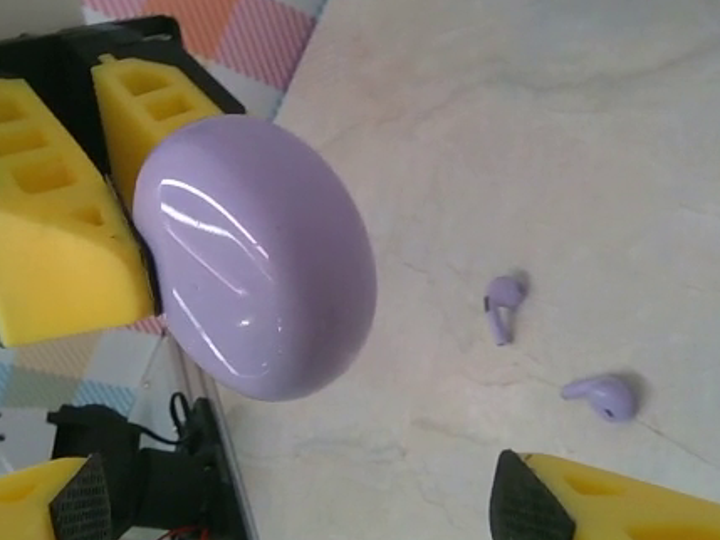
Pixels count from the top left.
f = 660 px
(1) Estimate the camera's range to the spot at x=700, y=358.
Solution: About 24.6 cm from the camera.
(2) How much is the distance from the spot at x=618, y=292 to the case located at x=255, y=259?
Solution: Roughly 22.0 cm in a straight line.
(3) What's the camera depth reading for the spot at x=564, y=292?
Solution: The spot at x=564, y=292 sits about 30.5 cm away.
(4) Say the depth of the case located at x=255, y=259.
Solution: 9.7 cm or so.
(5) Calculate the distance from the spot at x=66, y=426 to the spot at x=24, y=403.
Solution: Roughly 35.6 cm.
